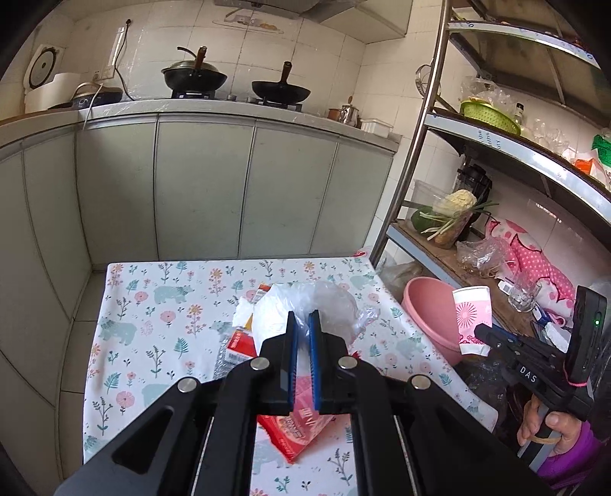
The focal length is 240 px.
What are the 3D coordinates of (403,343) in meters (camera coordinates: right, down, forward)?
(0.160, 0.135, 0.337)

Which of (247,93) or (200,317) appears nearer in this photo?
(200,317)

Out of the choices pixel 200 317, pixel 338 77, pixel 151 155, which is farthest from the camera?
pixel 338 77

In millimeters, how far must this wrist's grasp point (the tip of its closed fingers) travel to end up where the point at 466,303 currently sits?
220

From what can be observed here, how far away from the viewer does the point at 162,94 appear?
936mm

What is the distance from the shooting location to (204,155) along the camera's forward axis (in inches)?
31.16

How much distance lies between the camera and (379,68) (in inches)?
43.48

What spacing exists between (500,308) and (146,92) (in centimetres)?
182.9

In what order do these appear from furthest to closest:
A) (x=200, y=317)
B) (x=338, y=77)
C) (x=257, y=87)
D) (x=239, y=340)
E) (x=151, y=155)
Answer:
(x=338, y=77) > (x=257, y=87) > (x=151, y=155) > (x=200, y=317) > (x=239, y=340)

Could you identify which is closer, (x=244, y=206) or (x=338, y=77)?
(x=244, y=206)

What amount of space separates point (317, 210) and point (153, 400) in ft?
3.546

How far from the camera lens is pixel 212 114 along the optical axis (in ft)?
2.326

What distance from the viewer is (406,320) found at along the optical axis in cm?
37.5

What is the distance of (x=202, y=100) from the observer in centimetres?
65.2

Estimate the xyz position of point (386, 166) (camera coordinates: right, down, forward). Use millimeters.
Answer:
(452, -508, 1160)

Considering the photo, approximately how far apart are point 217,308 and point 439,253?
0.594 meters

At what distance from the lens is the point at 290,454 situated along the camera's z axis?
162mm

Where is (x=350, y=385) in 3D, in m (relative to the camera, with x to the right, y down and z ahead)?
(0.016, 0.042, 0.070)

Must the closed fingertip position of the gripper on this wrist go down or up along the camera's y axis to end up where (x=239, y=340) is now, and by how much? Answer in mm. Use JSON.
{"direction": "down", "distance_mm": 56}

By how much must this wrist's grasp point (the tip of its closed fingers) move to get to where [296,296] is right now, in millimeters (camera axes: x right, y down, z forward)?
(-4, -14, -1)

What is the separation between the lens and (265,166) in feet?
3.031

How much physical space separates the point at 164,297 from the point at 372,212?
1224 mm

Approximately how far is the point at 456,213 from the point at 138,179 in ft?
3.632

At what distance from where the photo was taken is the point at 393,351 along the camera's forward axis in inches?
12.65

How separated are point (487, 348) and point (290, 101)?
1237 millimetres

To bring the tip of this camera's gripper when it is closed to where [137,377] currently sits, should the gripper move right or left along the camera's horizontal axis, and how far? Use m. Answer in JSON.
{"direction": "left", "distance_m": 0.187}

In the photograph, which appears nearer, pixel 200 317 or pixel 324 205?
pixel 200 317
